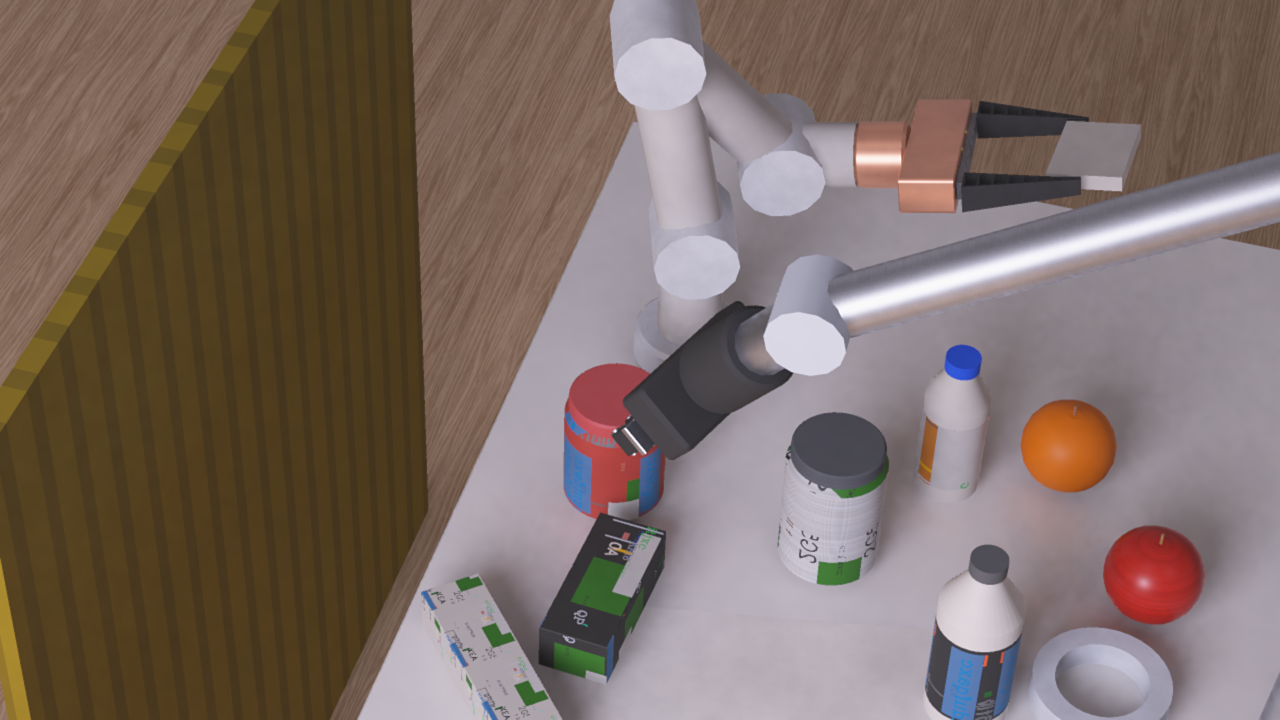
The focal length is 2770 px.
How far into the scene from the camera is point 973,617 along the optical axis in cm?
211.3

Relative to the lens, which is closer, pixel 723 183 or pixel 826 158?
pixel 826 158

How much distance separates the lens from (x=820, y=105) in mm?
3829

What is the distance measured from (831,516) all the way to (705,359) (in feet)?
1.542

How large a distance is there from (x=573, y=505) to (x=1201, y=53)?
6.189 ft

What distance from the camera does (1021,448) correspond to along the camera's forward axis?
238.4 centimetres

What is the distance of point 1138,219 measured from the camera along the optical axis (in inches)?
64.95

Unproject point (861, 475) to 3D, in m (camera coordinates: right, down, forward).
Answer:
(0.178, 0.093, 2.222)

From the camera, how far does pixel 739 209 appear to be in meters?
2.660

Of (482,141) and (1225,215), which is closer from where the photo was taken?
(1225,215)

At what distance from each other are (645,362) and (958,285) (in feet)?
2.672

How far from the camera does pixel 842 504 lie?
2234 mm

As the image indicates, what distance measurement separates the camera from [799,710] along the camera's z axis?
86.98 inches

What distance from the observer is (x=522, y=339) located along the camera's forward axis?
3465 mm

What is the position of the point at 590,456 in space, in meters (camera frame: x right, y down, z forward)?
(-0.041, 0.080, 2.300)

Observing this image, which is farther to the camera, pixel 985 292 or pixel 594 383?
pixel 594 383

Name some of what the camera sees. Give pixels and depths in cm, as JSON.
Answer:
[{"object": "bottle", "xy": [953, 428], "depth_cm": 232.2}, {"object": "box", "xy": [602, 598], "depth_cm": 222.9}]

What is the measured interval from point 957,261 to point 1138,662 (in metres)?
0.653
